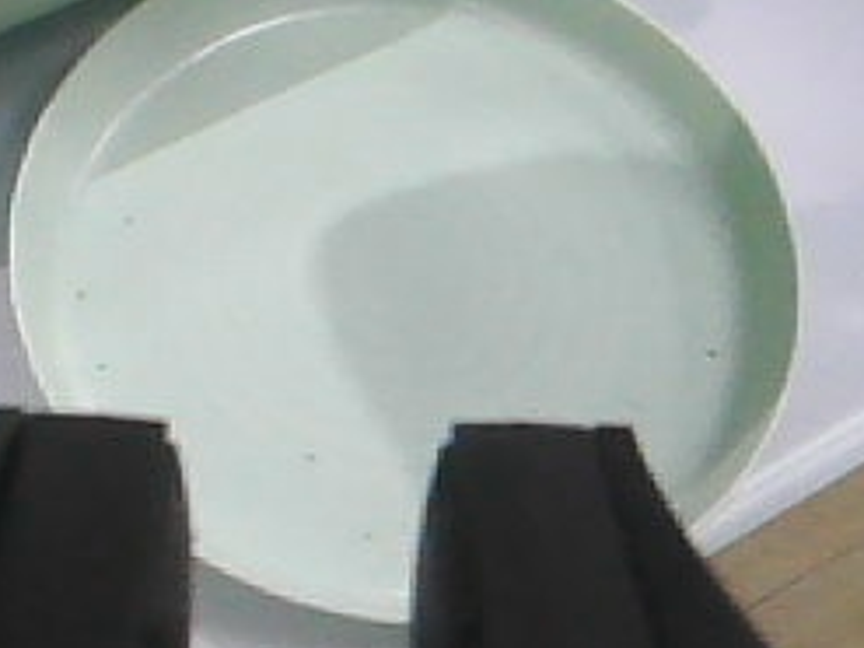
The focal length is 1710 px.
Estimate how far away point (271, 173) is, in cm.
42.4
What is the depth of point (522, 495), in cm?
10.3
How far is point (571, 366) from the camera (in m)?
0.400
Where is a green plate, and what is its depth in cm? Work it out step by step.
Location: (365, 194)
Endpoints: (43, 384), (749, 134)
Apparent span = sqrt((749 - 43)^2 + (384 - 134)^2) = 749 px
True span: about 18.1 cm
Depth = focal length * true span / apparent span = 1710 * 18.1 / 749 = 41.3 cm
